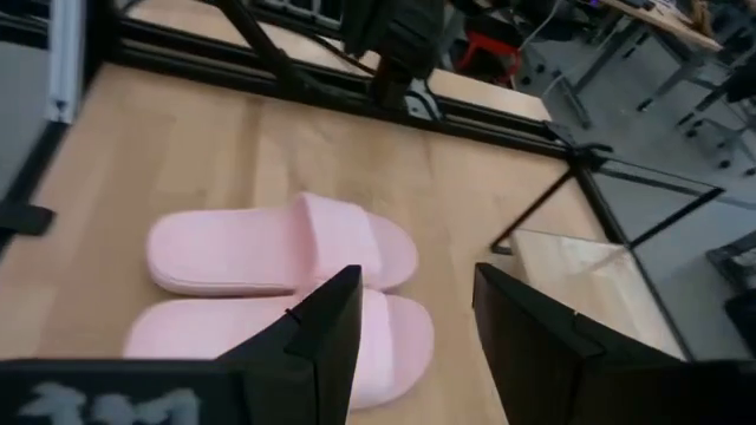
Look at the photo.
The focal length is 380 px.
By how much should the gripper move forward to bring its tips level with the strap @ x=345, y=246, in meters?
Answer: Approximately 0.222 m
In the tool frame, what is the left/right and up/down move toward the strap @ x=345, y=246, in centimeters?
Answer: 4.2 cm left, then 9.5 cm down
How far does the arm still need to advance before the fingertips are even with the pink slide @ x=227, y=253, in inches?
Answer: Approximately 8.2 in
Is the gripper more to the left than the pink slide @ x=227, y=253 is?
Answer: No
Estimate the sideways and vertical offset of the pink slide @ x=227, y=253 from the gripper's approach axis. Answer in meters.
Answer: 0.146 m left, then 0.096 m down
